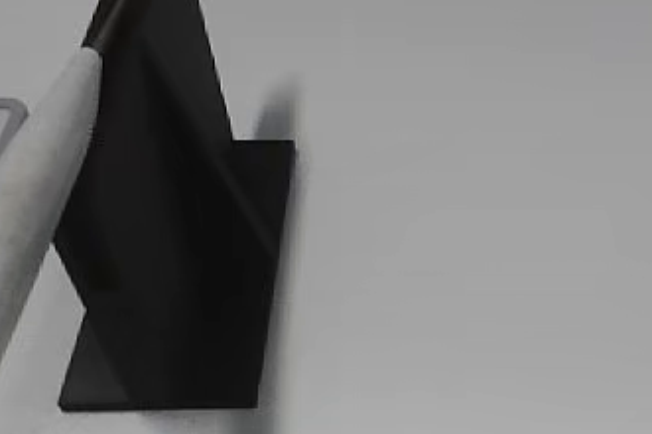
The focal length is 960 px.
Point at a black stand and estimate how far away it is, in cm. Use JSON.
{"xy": [172, 225], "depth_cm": 37.2}
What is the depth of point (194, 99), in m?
0.407
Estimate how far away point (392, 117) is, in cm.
49.7
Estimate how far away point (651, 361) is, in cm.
40.3
